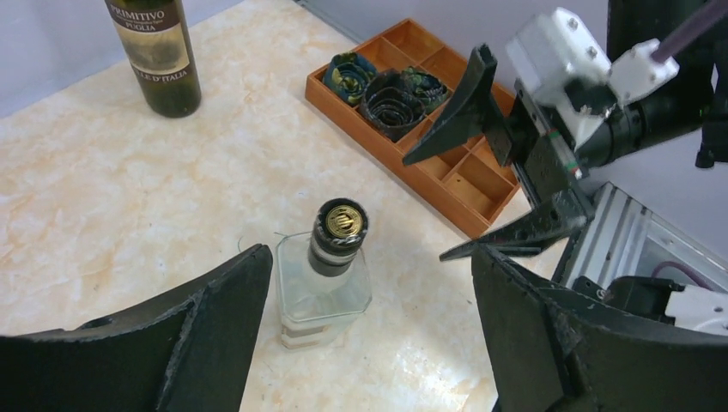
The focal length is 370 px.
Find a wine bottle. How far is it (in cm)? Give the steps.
Location: (150, 23)
Edges: (129, 62), (191, 46)
Apparent span = √((191 - 129)² + (62 - 46)²) = 64 px
Actual span ≈ 7.3 cm
Distance = focal length × actual span / apparent span = 370 × 7.3 / 64 = 42.2 cm
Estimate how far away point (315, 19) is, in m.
0.70
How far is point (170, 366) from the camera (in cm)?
7.6
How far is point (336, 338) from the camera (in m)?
0.43
